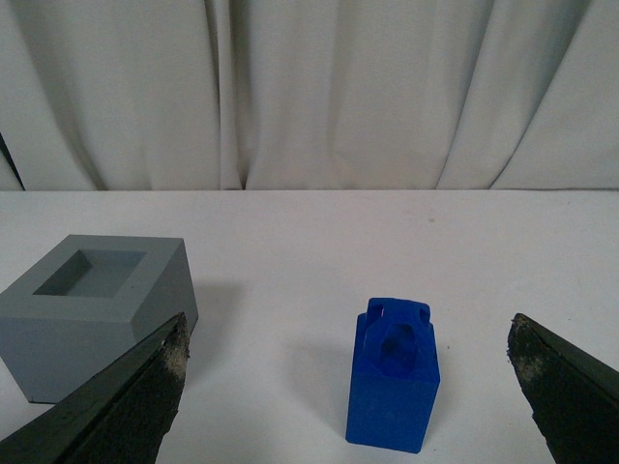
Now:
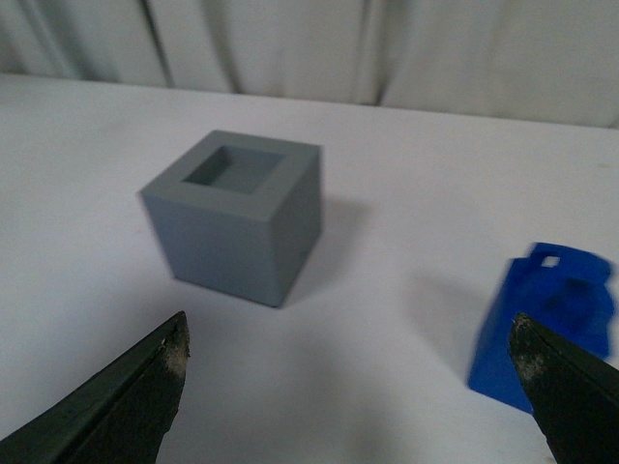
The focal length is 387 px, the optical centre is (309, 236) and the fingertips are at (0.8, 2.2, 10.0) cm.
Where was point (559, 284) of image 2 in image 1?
[390, 331]
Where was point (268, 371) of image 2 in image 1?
out of view
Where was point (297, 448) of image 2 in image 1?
out of view
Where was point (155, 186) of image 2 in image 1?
[1, 304]
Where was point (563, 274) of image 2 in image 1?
[390, 322]
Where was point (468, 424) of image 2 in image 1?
out of view
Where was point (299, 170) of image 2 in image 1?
[162, 265]
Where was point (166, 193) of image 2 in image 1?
[15, 311]
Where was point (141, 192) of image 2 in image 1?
out of view
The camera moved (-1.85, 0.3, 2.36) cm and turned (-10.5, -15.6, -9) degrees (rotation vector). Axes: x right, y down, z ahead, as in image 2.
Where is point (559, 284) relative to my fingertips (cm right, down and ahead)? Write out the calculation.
Match in image 1: (390, 331)
Lens distortion: small
With the camera's turn undone = (390, 331) rotated by (10.5, 15.6, 9) degrees = (493, 284)
Shift in x = 493 - 559 = -66 px
Pixels from centre = 493 - 309 = 184 px
Depth = (focal length · move right - pixels from centre · move ahead) / shift = (387 · (-1.85) - 184 · 2.36) / (-66) = (-715.95 - 434.24) / (-66) = -1150.19 / (-66) = 17.4 cm
Right of the camera ≈ 11.4 cm
Down from the camera ≈ 2.2 cm
From the fingertips = (right, down, depth) - fingertips = (11.4, 2.2, 17.4) - (0.8, 2.2, 10.0) = (10.6, 0.0, 7.4) cm
Between the fingers? no
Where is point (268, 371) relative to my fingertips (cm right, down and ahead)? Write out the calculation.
Match in image 1: out of view, so can't triangulate
Estimated depth ≈ 23.5 cm
Right of the camera = (x - centre x) · depth / focal length = (268 - 309) · 23.5 / 387 = -2.5 cm
Down from the camera = (y - centre y) · depth / focal length = (371 - 236) · 23.5 / 387 = 8.2 cm
From the fingertips = (right, down, depth) - fingertips = (-2.5, 8.2, 23.5) - (0.8, 2.2, 10.0) = (-3.3, 6.0, 13.5) cm
Between the fingers? no
